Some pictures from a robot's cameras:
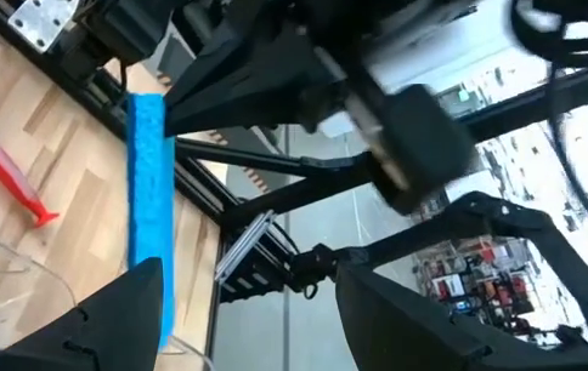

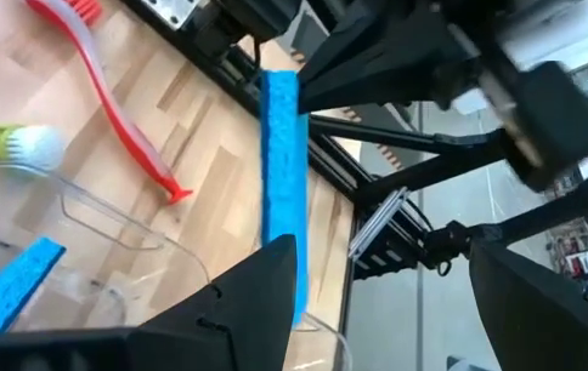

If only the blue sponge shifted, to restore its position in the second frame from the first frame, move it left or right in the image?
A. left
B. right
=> B
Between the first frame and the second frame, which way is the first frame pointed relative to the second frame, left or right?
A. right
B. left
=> A
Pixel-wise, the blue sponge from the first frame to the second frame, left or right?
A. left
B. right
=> B
